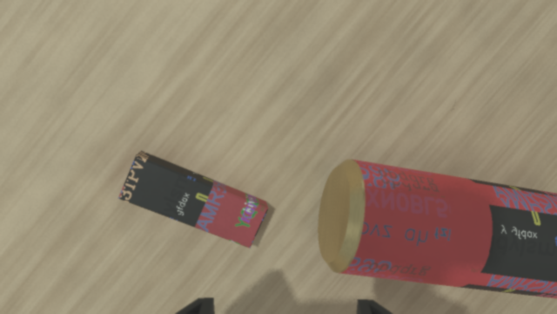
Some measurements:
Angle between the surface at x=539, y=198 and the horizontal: 68 deg
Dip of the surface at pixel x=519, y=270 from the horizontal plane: 14 deg
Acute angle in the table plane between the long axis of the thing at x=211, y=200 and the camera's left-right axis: 25 deg
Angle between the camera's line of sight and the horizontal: 77 deg
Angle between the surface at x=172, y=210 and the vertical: 90 deg
